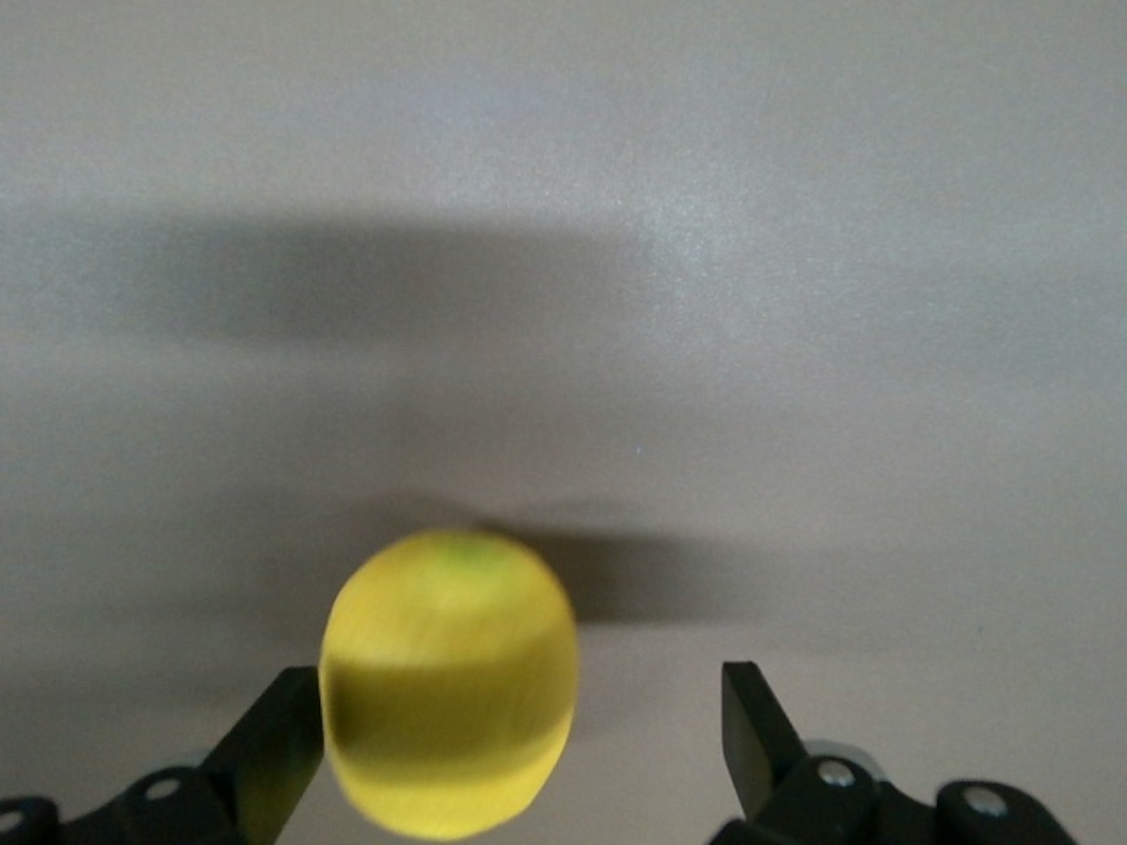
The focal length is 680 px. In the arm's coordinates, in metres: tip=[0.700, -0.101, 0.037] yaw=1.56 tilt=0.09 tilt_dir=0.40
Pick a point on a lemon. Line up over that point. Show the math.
Lemon: pixel (448, 673)
Where the gripper would land: (522, 673)
Gap right in the picture ≈ -0.014 m
Gap up in the picture ≈ 0.015 m
Picture right, in the arm's axes = (cos(yaw), sin(yaw)) = (cos(1.56), sin(1.56)) = (0.011, 1.000)
Picture up, in the arm's axes = (-sin(yaw), cos(yaw)) = (-1.000, 0.011)
Move = gap right × picture right + gap up × picture up = -0.014 × (0.011, 1.000) + 0.015 × (-1.000, 0.011) = (-0.015, -0.014) m
Goal = tip + move = (0.700, -0.101) + (-0.015, -0.014) = (0.685, -0.115) m
Distance to move = √((-0.015)² + (-0.014)²) = 0.021 m
Lined up before moving (within 0.02 m)? 0.021 ≥ 0.02, so no
